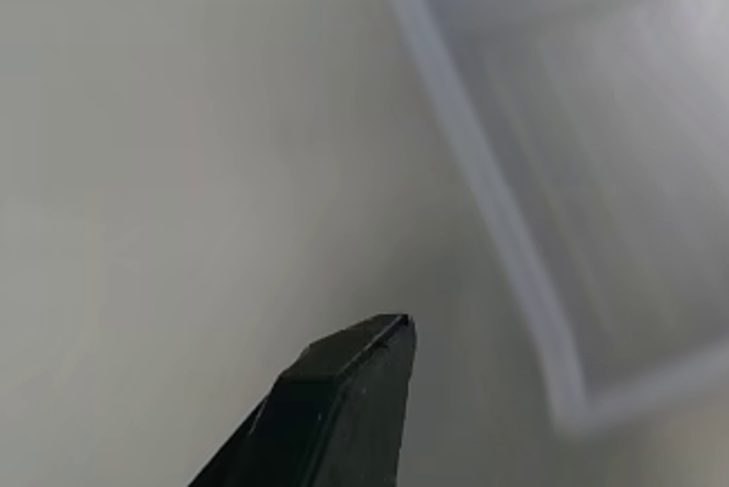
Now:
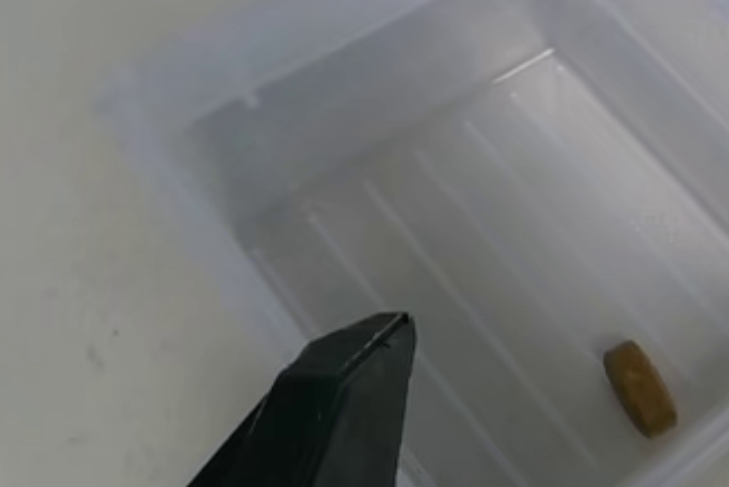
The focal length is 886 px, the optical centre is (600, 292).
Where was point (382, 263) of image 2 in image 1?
[540, 120]
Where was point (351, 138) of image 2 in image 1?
[538, 3]
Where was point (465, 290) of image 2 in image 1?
[606, 161]
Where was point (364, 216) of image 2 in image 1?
[534, 75]
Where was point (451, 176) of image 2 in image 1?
[616, 59]
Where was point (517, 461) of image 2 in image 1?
[615, 314]
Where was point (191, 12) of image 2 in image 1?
out of view
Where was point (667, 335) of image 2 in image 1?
out of view
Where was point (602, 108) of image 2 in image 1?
out of view
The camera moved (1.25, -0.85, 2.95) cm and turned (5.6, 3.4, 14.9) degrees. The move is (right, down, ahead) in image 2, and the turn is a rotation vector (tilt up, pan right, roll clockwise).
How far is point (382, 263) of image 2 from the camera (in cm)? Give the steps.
Match in image 1: (540, 120)
Lens distortion: small
Corrected for the turn = (540, 120) rotated by (-5.6, -3.4, -14.9) degrees = (458, 234)
Disparity in x = 458 - 382 = 76 px
Pixels from centre = 458 - 600 = -142 px
Depth = (focal length × move right - pixels from centre × move ahead) / disparity = (886 × 1.25 - (-142) × 2.95) / 76 = (1107.5 - (-418.9)) / 76 = 1526.4 / 76 = 20.1 cm
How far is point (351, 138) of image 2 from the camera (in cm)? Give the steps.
Match in image 1: (538, 3)
Lens distortion: small
Corrected for the turn = (538, 3) rotated by (-5.6, -3.4, -14.9) degrees = (428, 125)
Disparity in x = 428 - 351 = 77 px
Pixels from centre = 428 - 600 = -172 px
Depth = (focal length × move right - pixels from centre × move ahead) / disparity = (886 × 1.25 - (-172) × 2.95) / 77 = (1107.5 - (-507.4)) / 77 = 1614.9 / 77 = 21.0 cm
